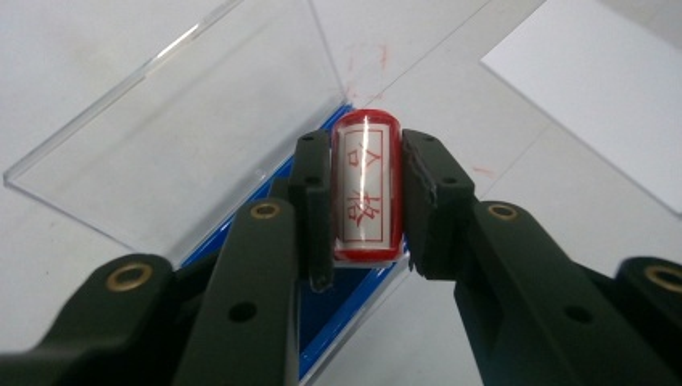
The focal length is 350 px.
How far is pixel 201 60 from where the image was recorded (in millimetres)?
239

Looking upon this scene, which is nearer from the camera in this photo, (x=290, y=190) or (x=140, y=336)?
(x=140, y=336)

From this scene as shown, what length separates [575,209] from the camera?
0.21m

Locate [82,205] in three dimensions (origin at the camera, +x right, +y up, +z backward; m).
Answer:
(-0.153, -0.007, -0.206)

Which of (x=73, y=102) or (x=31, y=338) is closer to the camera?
(x=31, y=338)

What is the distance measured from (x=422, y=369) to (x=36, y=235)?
22.9cm

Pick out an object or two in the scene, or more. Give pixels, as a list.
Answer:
- clear stamp (367,188)

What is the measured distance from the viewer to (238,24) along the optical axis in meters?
0.25

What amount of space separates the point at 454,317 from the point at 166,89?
22.8 centimetres

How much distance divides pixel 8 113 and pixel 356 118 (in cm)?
24.9

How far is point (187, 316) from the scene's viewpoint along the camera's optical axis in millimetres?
67

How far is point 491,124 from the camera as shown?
0.738ft

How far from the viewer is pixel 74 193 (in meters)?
0.21

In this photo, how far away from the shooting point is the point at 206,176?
0.696ft

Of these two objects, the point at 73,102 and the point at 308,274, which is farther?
the point at 73,102

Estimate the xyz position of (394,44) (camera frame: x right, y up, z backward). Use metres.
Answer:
(0.038, 0.105, -0.245)

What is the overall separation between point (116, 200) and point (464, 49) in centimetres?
24.6

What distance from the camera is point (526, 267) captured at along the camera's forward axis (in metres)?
0.06
